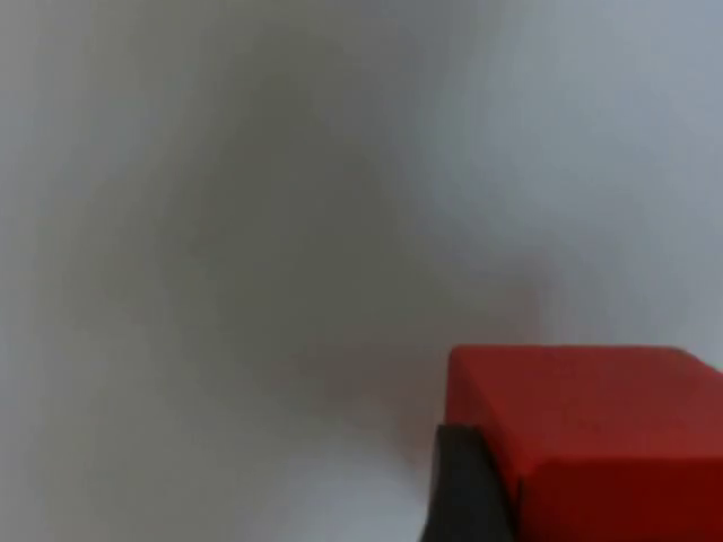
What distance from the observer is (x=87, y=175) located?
0.145m

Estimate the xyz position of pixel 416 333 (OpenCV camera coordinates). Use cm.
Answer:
(1.3, 1.0, 16.3)

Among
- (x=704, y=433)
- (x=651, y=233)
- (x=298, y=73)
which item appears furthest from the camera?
(x=651, y=233)

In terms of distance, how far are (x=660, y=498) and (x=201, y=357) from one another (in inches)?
3.94

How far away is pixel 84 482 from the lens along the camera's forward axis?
157 millimetres

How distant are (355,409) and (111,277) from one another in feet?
0.207

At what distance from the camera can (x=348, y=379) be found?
0.163 meters

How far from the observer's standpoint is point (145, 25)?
0.463 feet

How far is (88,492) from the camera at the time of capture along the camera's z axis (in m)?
0.158

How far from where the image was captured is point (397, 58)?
15.1 cm

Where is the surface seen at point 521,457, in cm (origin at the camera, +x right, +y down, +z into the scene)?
(2.1, 2.2, 9.2)

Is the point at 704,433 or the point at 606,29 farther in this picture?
the point at 606,29

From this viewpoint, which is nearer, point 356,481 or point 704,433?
point 704,433

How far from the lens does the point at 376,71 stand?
0.150 meters

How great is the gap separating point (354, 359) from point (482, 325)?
32 millimetres

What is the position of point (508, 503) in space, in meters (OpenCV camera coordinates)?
(0.020, 0.029, 0.094)

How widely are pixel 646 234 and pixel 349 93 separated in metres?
0.080

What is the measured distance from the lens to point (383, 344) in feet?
0.534

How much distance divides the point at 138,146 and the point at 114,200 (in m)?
0.013

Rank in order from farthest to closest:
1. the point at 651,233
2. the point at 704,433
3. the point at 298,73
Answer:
the point at 651,233
the point at 298,73
the point at 704,433

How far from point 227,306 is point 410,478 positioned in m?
0.062

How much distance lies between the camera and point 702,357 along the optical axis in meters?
0.178
